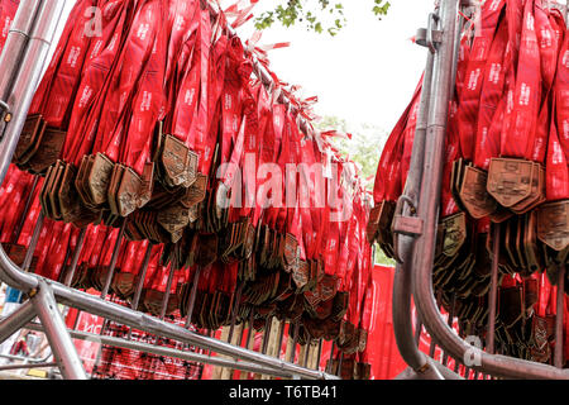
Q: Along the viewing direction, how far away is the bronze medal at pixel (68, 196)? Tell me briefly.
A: Roughly 1.184 m from the viewpoint.
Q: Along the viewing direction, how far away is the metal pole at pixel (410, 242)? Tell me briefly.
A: Roughly 0.991 m from the viewpoint.
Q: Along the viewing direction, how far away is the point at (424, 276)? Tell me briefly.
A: Roughly 0.960 m from the viewpoint.
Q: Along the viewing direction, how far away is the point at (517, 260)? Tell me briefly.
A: Roughly 1.032 m from the viewpoint.
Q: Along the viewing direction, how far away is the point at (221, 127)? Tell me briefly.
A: Roughly 1.447 m from the viewpoint.
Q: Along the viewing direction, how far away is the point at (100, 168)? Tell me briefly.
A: Roughly 1.165 m from the viewpoint.
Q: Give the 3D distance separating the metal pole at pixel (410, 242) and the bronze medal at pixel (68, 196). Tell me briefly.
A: approx 0.513 m
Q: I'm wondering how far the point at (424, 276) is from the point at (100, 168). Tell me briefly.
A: 0.498 m or so.
